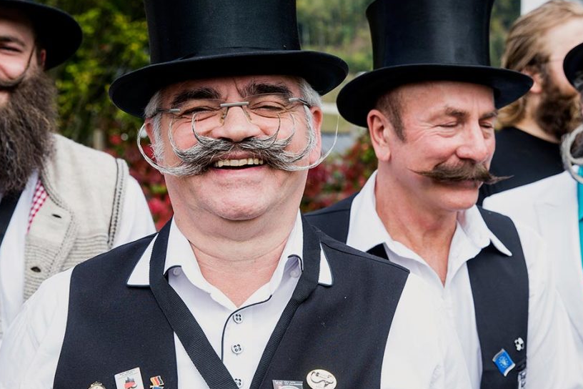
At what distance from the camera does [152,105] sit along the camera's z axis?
2268 millimetres

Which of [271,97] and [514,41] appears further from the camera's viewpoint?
[514,41]

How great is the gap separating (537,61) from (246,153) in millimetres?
2493

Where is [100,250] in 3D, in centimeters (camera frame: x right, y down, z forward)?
(-73, 21, 321)

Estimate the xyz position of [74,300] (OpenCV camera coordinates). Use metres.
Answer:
(-0.55, 0.27, 2.15)

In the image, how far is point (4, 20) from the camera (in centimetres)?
326

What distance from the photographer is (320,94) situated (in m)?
2.45

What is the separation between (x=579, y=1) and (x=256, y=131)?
78.1ft

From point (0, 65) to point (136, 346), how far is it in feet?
5.38

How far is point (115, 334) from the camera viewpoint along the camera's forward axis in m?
2.10

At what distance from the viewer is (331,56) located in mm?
2173

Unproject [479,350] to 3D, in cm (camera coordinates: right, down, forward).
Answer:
(61, 51, 275)

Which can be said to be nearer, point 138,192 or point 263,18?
point 263,18

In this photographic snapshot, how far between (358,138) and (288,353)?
5.19 m

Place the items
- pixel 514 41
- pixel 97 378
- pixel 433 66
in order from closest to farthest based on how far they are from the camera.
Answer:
pixel 97 378 < pixel 433 66 < pixel 514 41

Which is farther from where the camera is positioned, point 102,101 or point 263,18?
point 102,101

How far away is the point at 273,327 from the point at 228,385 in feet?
0.67

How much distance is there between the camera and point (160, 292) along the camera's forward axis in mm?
2129

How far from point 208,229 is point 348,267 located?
15.4 inches

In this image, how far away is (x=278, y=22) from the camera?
224 cm

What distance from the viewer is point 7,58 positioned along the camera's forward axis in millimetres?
3275

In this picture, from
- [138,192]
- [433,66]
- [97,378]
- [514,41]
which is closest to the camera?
[97,378]

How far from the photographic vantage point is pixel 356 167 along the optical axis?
6911 millimetres
